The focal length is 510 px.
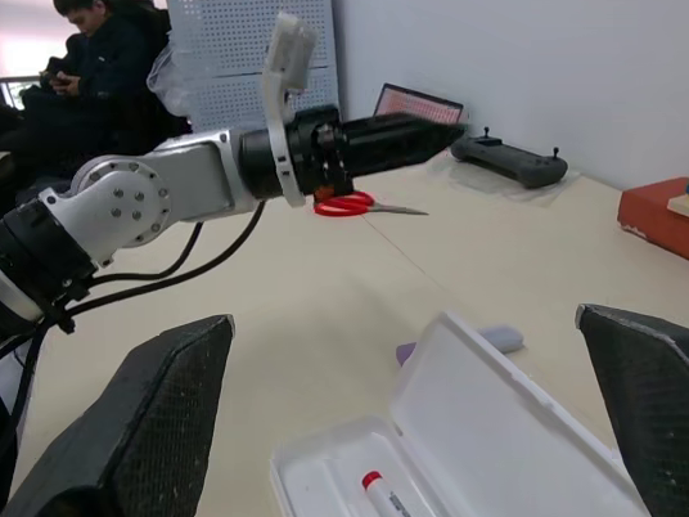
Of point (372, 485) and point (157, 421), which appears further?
point (372, 485)

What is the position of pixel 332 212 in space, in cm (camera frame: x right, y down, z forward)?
(-1.6, -6.7, 75.8)

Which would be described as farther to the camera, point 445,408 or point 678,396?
point 445,408

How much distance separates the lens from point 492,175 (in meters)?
0.862

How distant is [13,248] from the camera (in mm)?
299

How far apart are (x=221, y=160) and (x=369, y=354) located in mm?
212

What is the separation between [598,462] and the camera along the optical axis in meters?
0.225

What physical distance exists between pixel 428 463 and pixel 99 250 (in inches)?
9.95

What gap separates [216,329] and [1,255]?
0.883 ft

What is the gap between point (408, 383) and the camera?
36.0cm

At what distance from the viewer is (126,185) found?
1.042 ft

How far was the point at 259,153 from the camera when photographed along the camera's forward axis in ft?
1.121

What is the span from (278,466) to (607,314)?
0.981ft

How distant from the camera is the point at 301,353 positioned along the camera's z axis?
1.488ft

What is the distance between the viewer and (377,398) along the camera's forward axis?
0.400 meters

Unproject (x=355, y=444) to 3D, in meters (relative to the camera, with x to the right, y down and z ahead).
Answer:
(0.008, 0.132, 0.354)

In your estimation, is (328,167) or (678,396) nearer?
(678,396)

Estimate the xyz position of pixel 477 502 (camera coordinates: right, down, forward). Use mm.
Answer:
(79, 144, 290)

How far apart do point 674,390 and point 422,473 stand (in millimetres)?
285

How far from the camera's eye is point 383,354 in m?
0.447

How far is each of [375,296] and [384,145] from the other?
9.23 inches
